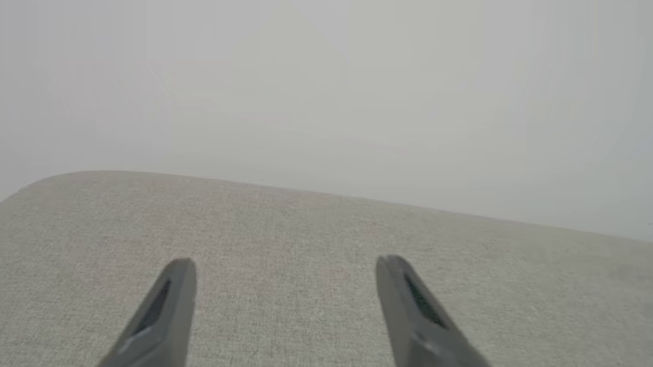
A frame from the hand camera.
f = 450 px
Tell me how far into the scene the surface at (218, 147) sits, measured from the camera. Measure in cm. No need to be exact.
61 centimeters.
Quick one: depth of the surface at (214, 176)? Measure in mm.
628 millimeters.
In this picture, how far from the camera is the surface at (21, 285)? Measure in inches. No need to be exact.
12 inches.
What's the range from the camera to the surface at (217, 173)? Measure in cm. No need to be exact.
63 centimeters.
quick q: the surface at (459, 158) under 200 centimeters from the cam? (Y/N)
Y.
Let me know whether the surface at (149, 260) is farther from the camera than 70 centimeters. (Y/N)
N.
